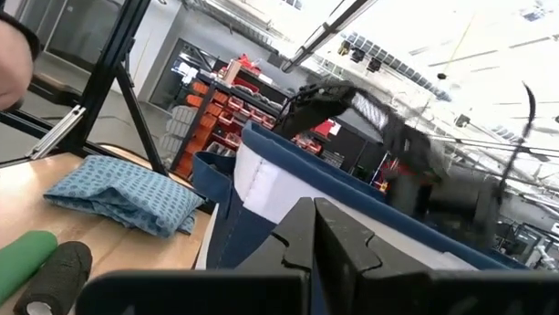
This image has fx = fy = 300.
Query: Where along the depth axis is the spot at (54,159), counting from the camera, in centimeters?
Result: 60.2 centimeters or so.
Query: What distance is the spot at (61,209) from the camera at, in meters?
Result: 0.458 meters or so.
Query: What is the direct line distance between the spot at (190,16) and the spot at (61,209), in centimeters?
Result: ~488.4 centimeters
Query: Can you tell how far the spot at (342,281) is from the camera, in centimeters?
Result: It's roughly 6.8 centimeters from the lens.
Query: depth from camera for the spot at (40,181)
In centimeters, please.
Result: Close to 50.4 centimeters.
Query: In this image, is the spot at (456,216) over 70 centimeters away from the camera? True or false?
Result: False
